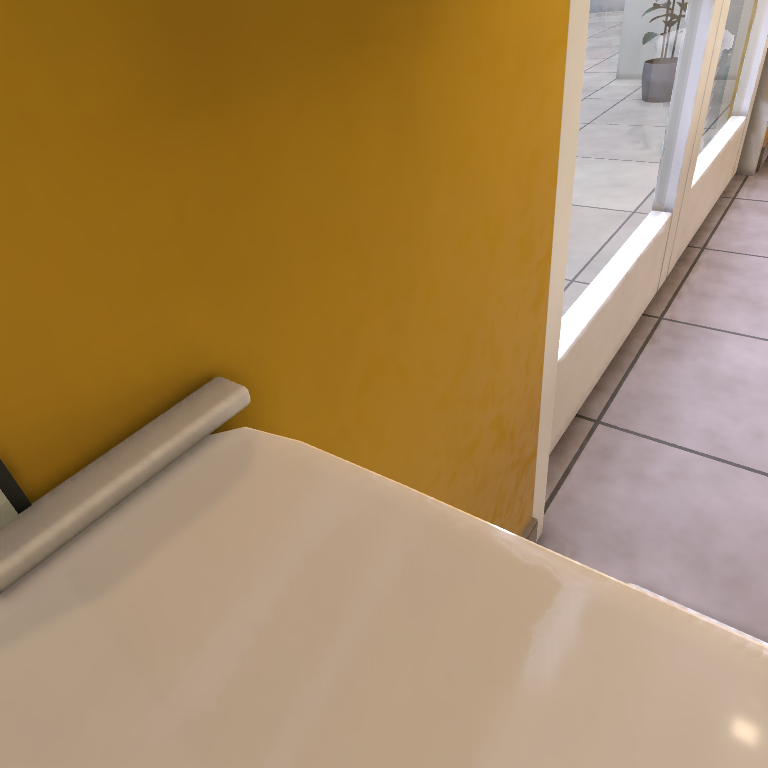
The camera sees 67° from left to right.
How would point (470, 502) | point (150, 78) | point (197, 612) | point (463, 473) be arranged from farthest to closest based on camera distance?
point (470, 502) > point (463, 473) > point (150, 78) > point (197, 612)

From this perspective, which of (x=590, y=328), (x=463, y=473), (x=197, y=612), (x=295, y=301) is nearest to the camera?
(x=197, y=612)

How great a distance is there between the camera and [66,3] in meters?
0.16

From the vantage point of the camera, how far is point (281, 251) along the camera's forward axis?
0.848 feet

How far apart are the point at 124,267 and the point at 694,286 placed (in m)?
1.44

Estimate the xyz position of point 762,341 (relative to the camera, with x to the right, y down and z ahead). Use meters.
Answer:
(0.764, -0.086, 1.159)

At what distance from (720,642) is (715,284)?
1.43 meters

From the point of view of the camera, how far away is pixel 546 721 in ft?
0.43

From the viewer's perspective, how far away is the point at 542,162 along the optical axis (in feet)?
1.53

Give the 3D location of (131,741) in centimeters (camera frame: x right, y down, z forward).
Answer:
(-6.1, 8.6, 13.9)

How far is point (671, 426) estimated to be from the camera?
0.99 meters

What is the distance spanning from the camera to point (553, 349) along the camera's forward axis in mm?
634

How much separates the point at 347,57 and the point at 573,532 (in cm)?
74.1

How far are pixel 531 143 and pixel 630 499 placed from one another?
2.036 ft

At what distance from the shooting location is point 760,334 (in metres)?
1.18

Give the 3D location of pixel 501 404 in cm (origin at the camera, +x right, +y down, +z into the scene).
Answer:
(11.2, 2.0, 54.8)

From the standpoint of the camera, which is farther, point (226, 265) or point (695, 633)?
point (226, 265)

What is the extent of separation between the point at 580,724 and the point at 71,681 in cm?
13.0

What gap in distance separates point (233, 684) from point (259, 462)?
0.269 ft

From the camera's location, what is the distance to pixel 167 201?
20.6 cm

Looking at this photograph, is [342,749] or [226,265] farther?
[226,265]

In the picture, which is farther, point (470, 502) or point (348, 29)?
point (470, 502)

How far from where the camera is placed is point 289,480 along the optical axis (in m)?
0.20
